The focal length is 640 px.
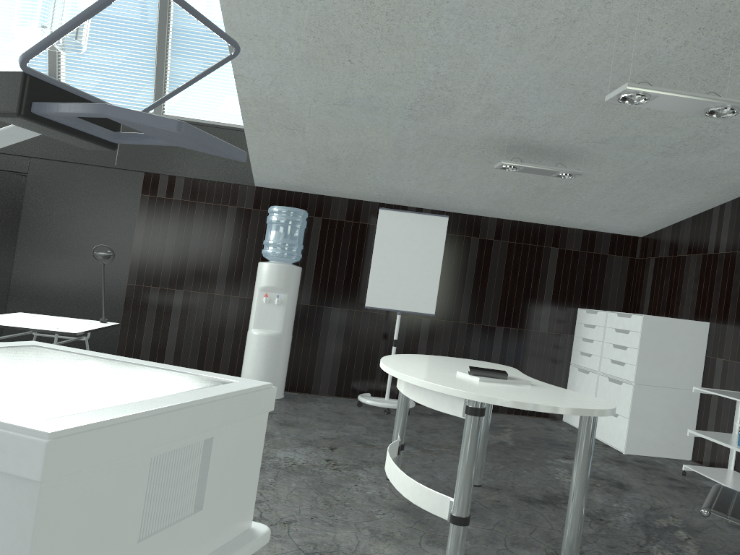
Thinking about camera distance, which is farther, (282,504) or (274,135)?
(274,135)

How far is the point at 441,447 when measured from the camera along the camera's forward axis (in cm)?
480

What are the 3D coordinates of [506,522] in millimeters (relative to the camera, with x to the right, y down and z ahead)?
(712, 1276, 3333)

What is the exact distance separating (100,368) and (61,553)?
42 cm

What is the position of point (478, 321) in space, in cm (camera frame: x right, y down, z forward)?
(111, 45, 653)

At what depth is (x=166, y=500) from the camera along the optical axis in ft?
2.91

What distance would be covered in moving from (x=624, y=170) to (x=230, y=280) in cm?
370

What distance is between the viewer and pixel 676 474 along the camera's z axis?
190 inches

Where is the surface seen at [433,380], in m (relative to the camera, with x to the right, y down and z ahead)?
(0.28, 0.46, 2.86)

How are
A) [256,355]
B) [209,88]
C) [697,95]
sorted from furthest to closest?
1. [209,88]
2. [256,355]
3. [697,95]

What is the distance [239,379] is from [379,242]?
196 inches

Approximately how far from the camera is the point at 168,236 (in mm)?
6235

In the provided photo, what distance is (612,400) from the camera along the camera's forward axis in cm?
563

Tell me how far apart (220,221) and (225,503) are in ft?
18.0

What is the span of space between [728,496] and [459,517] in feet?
3.85

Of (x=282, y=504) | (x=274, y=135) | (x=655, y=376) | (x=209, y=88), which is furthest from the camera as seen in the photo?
(x=209, y=88)

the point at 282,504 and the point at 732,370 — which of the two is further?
the point at 732,370

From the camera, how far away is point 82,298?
6168mm

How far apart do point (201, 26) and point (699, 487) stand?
478 cm

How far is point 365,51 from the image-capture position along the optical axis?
11.9ft

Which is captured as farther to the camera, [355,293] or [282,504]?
[355,293]

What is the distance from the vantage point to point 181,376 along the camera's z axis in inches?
43.3

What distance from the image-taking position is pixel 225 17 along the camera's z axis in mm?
3434
